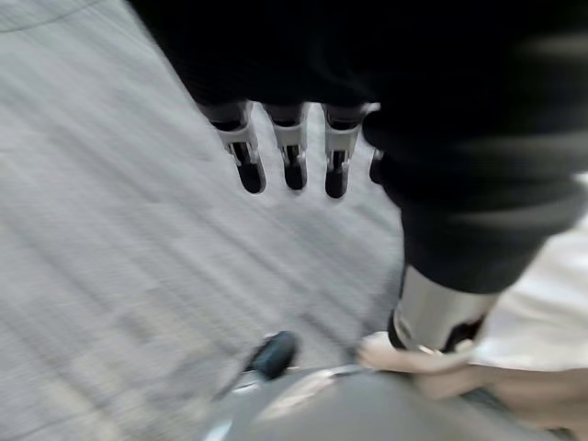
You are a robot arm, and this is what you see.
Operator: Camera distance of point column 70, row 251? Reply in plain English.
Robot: Approximately 0.603 m.
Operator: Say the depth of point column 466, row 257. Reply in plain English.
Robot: It's 0.071 m away.
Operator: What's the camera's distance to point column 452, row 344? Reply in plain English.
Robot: Point column 452, row 344 sits about 0.100 m away.
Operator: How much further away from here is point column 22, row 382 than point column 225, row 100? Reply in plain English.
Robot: I'd say 0.410 m.
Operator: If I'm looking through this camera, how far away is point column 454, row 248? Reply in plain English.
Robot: It's roughly 0.070 m from the lens.
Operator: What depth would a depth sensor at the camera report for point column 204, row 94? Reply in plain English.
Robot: 0.089 m, roughly.
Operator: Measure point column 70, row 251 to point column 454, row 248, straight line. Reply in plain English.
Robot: Straight line: 0.759 m.
